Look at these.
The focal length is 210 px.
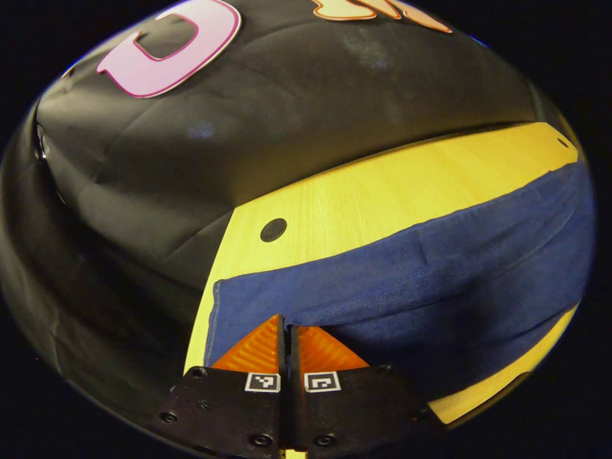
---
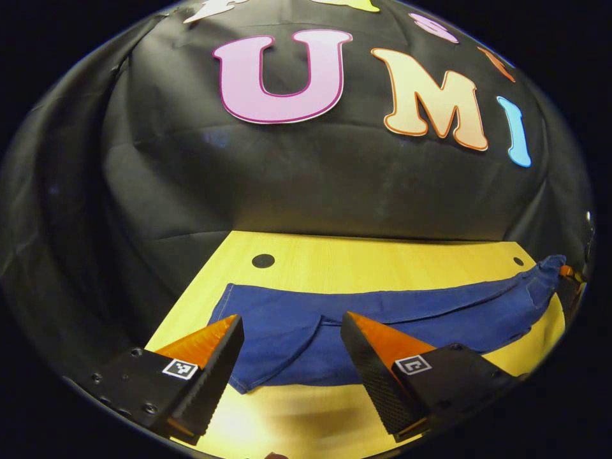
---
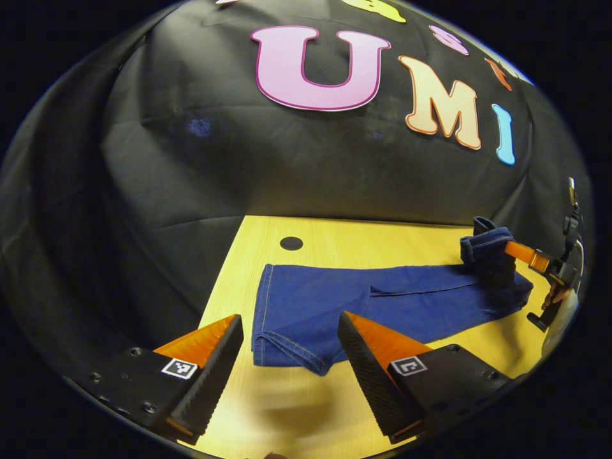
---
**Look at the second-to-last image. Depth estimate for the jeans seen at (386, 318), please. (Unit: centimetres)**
29.1 centimeters

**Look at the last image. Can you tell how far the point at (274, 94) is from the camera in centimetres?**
33.9 centimeters

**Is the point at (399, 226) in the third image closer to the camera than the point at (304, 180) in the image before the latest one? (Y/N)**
N

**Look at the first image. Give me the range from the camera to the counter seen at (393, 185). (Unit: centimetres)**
29.9 centimeters

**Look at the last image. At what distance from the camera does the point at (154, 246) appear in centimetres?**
50.5 centimeters

